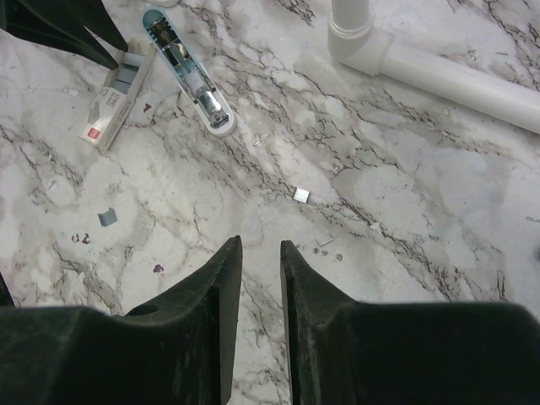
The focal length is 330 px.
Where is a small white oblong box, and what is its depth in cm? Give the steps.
Location: (113, 103)
Opposite edges: (103, 85), (134, 101)
Apparent span = √((134 - 103)² + (101 - 85)²) = 35 px
Real span ≈ 3.1 cm
Distance from the camera = focal length · real span / apparent span = 330 · 3.1 / 35 = 29.2 cm
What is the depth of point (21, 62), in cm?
35.2
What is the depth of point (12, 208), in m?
0.326
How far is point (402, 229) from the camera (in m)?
0.257
